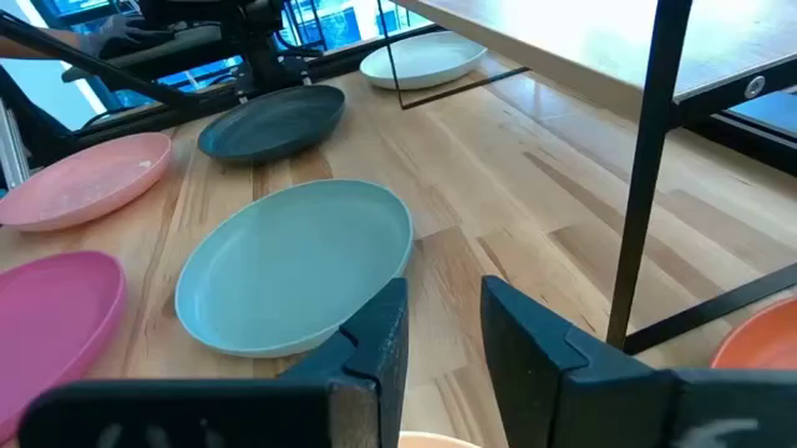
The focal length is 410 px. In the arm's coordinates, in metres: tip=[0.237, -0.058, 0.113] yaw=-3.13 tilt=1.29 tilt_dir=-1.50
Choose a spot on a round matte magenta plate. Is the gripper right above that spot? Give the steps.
Round matte magenta plate: pixel (62, 293)
Where the gripper would land: below the picture
Offset right in the picture ≈ -0.344 m
Offset up in the picture ≈ 0.168 m
Picture right, in the arm's axes = (cos(yaw), sin(yaw)) = (cos(-3.13), sin(-3.13)) = (-1.000, -0.012)
Picture up, in the arm's axes = (-sin(yaw), cos(yaw)) = (0.012, -1.000)
Move = offset right · picture right + offset up · picture up = -0.344 · (-1.000, -0.012) + 0.168 · (0.012, -1.000) = (0.346, -0.164) m
Goal = tip + move = (0.237, -0.058) + (0.346, -0.164) = (0.583, -0.222) m
Length of the move = √(0.346² + (-0.164)²) = 0.383 m
Lined up (within 0.02 m)? 0.383 ≥ 0.02, so no
